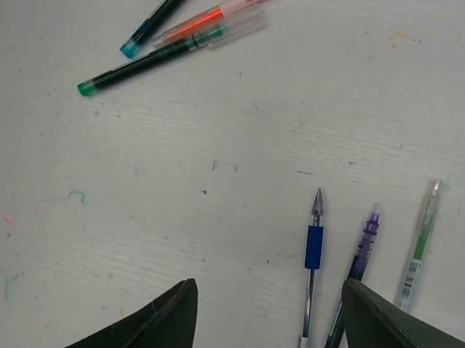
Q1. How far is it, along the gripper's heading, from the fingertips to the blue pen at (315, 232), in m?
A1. The along-axis distance from the fingertips to the blue pen at (315, 232) works out to 0.084 m.

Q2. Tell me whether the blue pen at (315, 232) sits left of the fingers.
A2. no

